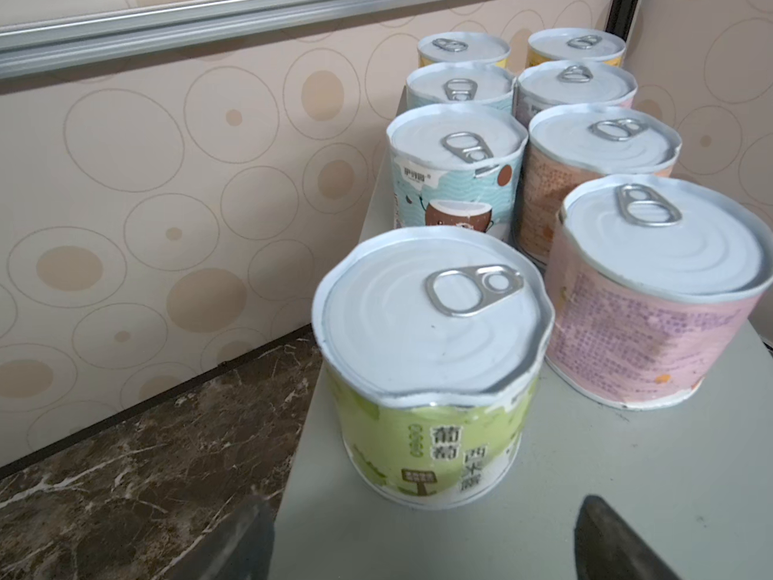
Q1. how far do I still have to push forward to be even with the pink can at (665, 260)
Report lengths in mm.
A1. approximately 68mm

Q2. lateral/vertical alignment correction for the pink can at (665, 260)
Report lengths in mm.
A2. right by 88mm, up by 34mm

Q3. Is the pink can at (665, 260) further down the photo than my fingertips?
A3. no

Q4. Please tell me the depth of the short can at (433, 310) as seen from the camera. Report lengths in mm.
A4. approximately 124mm

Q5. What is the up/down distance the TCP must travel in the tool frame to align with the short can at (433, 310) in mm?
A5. up by 27mm

